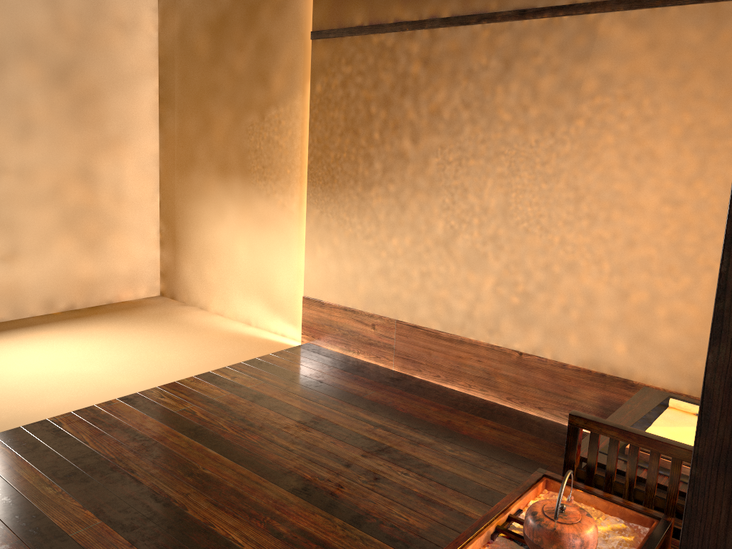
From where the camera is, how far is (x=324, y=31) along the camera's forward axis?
3.97 m

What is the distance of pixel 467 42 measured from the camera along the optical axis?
3.36 meters

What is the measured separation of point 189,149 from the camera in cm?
506

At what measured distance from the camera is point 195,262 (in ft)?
16.9

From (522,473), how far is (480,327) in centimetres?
95

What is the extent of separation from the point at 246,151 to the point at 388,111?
1.35m

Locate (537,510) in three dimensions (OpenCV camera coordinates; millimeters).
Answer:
(473, 701, 1744)

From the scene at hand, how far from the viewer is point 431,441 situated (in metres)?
2.96

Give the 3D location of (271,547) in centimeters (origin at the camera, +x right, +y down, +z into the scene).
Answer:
(-32, 98, 213)

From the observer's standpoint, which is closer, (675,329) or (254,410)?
(675,329)

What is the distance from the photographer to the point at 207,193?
16.3 ft

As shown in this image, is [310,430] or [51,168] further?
[51,168]

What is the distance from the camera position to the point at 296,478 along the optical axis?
2.58m

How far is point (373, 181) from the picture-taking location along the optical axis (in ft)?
12.7

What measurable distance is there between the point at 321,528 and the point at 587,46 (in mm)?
2399

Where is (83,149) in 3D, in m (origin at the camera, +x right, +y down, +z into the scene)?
(-2.15, -0.81, 4.81)

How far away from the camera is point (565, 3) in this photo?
3017 mm

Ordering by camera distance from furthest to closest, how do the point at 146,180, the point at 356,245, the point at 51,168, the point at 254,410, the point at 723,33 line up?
the point at 146,180 > the point at 51,168 > the point at 356,245 > the point at 254,410 > the point at 723,33

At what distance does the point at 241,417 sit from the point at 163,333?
1.63 meters

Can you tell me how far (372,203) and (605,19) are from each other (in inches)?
64.2

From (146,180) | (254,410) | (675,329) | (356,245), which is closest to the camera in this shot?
(675,329)

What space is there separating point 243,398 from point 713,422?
297 centimetres

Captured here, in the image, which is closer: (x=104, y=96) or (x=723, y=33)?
(x=723, y=33)
